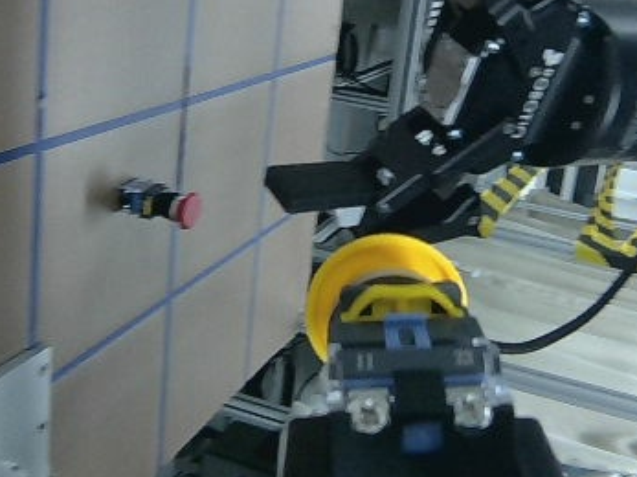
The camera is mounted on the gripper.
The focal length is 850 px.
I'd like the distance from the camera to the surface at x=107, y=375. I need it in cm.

94.8

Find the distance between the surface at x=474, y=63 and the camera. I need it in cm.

30.6

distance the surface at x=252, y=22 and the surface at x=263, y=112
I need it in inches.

5.6

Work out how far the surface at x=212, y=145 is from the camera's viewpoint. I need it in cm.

104.7

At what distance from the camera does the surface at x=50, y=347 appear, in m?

0.825

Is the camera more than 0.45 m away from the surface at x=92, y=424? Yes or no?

Yes.

